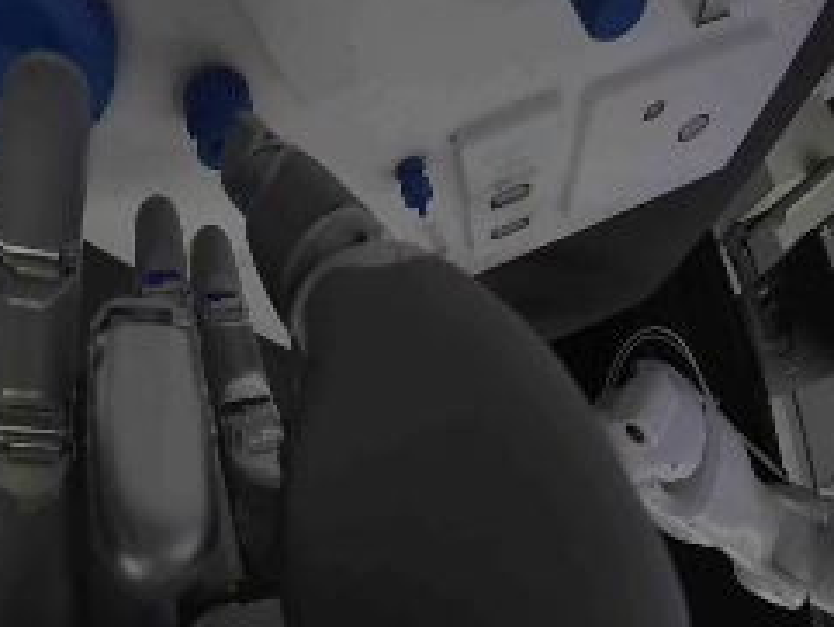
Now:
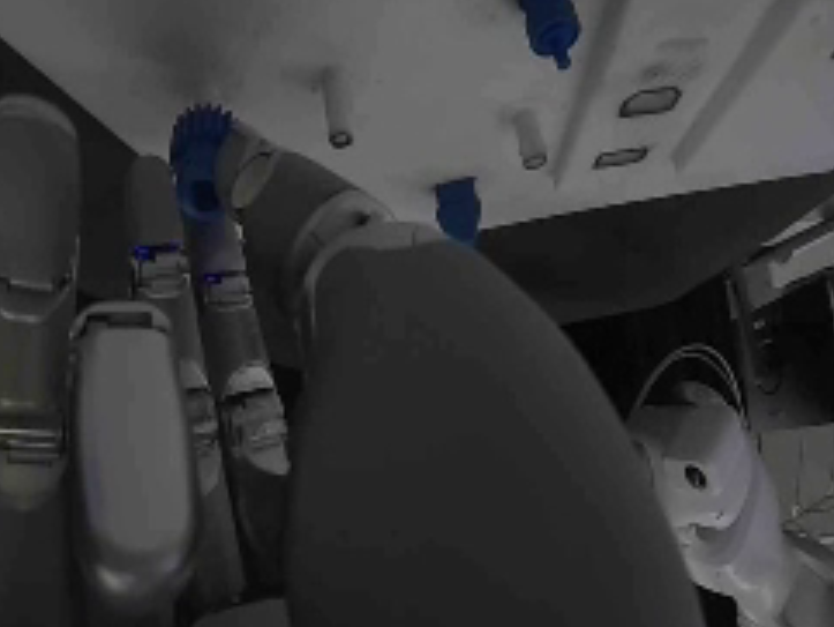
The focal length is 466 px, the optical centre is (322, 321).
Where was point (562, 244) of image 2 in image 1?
[510, 284]
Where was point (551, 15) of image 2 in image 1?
[410, 189]
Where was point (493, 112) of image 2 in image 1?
[408, 229]
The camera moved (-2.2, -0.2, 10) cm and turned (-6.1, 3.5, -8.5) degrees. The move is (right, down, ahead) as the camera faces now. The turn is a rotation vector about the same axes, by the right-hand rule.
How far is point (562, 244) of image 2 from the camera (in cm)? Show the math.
Same point in image 1: (510, 284)
Lens distortion: too large to triangulate
Estimated depth ≈ 31.2 cm
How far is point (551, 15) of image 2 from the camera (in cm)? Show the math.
Same point in image 1: (410, 189)
Lens distortion: too large to triangulate
Estimated depth ≈ 9.9 cm
